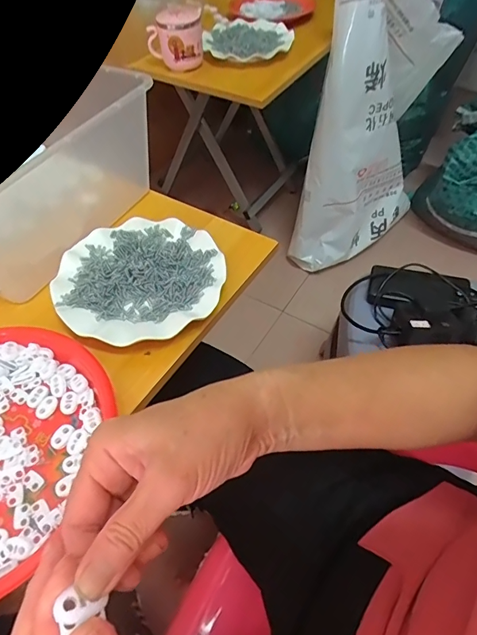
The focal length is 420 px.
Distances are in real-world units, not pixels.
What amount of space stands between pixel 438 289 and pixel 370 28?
1.549ft

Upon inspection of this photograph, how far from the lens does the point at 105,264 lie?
482mm

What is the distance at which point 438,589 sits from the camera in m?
0.27

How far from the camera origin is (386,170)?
98.7 cm

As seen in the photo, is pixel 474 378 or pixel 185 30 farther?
pixel 185 30

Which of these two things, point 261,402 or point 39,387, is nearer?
point 261,402

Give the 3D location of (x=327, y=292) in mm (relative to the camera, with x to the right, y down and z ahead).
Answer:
(228, -64, 1090)

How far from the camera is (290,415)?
24.9cm

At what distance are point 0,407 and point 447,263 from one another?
3.734 feet

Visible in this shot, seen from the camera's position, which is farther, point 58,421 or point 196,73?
point 196,73

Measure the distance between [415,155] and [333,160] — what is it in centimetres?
46.2

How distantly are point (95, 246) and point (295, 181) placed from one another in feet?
2.84

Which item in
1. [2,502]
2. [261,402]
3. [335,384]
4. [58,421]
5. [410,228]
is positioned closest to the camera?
[261,402]

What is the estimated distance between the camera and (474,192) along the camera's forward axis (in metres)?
0.98

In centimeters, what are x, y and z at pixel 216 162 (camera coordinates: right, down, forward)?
(-5.5, -39.7, 108.4)

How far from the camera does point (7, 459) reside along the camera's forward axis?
35.8 centimetres

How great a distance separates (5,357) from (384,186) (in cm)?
90.9

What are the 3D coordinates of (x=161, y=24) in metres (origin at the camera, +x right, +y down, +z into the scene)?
(-0.131, -0.496, 0.717)

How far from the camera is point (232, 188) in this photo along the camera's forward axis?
112.3 centimetres

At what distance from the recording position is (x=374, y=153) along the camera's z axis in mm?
923

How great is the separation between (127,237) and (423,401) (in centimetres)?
36.7

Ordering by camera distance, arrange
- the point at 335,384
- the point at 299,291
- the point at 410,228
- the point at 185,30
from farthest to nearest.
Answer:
the point at 410,228, the point at 299,291, the point at 185,30, the point at 335,384

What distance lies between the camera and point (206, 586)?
0.46 m
